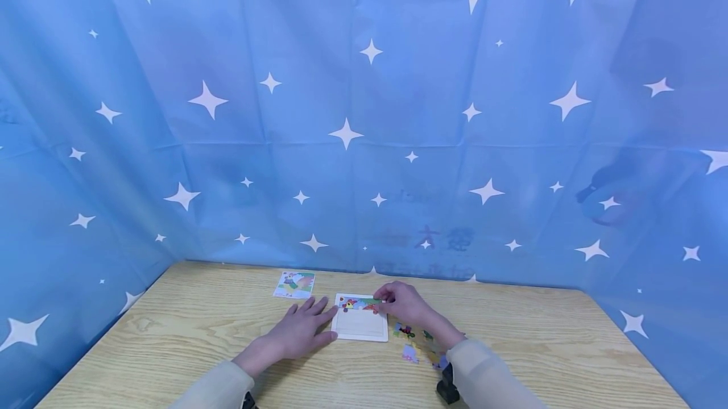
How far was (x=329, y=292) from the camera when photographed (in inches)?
23.57

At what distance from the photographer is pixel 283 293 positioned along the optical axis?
0.588m

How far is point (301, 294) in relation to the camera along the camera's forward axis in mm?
585

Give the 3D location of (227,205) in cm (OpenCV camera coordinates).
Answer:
(-26.9, 0.3, 56.2)

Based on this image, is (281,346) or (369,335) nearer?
(281,346)

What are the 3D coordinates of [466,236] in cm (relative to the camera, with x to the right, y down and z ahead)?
(24.4, 8.0, 59.5)

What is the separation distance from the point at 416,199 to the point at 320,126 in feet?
0.816

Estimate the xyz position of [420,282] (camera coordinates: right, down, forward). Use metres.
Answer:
(0.153, 0.208, 0.644)

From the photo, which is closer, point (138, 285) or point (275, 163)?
point (275, 163)

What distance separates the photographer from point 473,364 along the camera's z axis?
366 mm

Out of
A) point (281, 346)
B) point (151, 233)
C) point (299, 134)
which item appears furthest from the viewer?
point (151, 233)

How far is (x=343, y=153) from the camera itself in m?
0.517

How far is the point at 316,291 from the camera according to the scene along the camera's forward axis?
599mm

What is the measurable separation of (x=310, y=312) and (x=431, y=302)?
10.31 inches

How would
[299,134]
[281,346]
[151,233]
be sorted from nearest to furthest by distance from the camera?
[281,346] < [299,134] < [151,233]

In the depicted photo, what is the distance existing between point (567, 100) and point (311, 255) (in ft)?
1.918

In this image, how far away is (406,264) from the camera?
0.633m

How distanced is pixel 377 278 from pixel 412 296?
14.7 centimetres

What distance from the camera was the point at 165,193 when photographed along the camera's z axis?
49.9 cm

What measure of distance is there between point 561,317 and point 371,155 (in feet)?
1.803

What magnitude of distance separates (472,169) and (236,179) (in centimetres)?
45.8

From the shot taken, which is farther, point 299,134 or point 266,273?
point 266,273

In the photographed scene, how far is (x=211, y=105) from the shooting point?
45.2 centimetres
